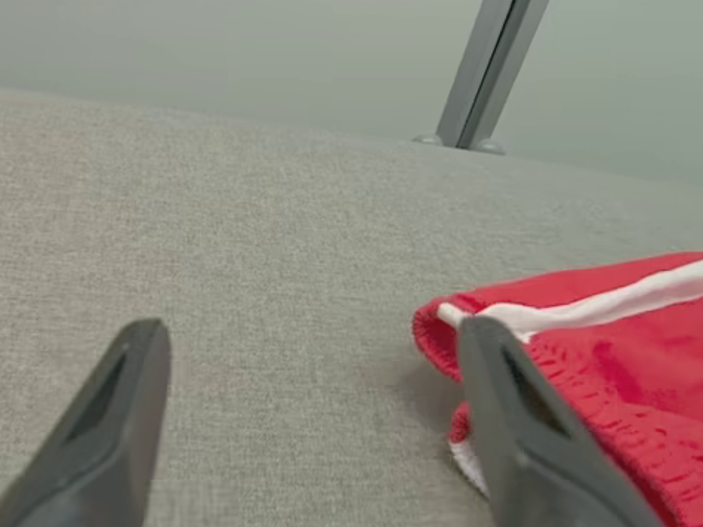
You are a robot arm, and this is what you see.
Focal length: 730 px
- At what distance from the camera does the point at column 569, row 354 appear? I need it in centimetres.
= 26.9
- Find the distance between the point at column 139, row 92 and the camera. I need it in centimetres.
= 69.3
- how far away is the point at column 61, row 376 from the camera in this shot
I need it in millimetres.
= 226
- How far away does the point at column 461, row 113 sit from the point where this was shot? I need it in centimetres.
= 77.0
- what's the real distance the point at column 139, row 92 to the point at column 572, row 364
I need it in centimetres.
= 54.9
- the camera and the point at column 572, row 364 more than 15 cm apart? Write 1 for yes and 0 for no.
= 1
